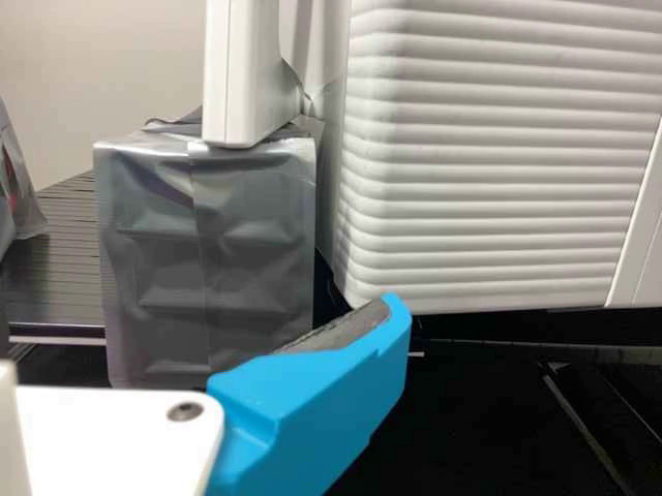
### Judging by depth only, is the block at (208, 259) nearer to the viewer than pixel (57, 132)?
yes

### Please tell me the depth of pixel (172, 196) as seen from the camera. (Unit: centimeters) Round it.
19 centimeters

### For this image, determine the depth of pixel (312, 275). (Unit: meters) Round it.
0.21 meters

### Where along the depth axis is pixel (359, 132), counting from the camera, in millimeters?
184 millimeters

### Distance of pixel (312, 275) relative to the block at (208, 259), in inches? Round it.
2 inches

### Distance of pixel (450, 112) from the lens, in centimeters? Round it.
17 centimeters

